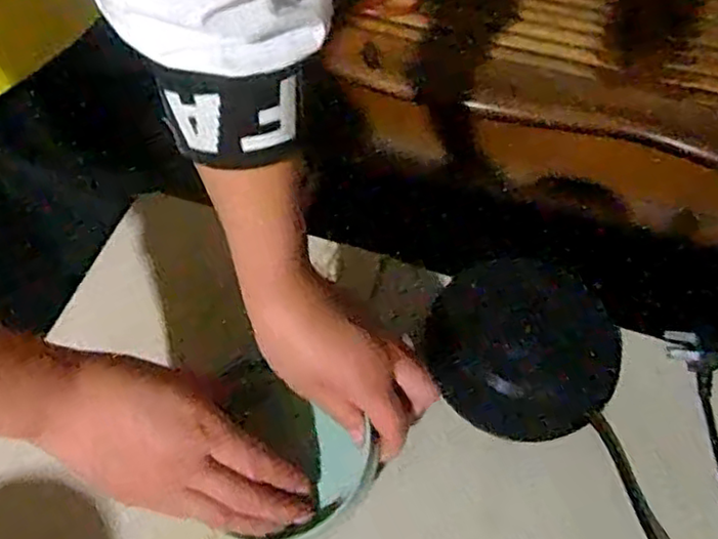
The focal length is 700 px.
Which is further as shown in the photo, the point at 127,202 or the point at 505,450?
the point at 127,202

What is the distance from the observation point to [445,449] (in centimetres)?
49.7

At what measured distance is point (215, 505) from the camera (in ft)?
1.331

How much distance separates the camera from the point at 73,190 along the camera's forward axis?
1.887 feet

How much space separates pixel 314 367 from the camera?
1.369 ft

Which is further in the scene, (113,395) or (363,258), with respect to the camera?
(363,258)

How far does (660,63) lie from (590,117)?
0.276 metres

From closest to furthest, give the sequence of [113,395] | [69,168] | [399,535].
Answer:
[113,395], [399,535], [69,168]

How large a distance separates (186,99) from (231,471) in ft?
0.682

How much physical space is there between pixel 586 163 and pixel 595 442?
2.090 ft

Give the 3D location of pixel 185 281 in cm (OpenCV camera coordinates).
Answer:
(-14.3, 1.0, 58.7)

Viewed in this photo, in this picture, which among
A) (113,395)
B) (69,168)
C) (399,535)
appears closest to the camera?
(113,395)

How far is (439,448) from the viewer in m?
0.498

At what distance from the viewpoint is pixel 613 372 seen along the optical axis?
509 millimetres

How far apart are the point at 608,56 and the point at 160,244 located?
66.1 centimetres

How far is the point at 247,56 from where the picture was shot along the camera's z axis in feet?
1.020

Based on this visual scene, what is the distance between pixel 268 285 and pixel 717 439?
33.4cm

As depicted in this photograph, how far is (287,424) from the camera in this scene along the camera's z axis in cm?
46.8

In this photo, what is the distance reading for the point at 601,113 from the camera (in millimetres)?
857

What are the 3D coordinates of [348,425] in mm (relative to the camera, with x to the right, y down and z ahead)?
(-6, 100, 449)

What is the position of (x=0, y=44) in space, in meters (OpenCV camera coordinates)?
(-0.258, -0.162, 0.517)

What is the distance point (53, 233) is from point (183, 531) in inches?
10.15

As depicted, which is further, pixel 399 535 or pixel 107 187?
pixel 107 187
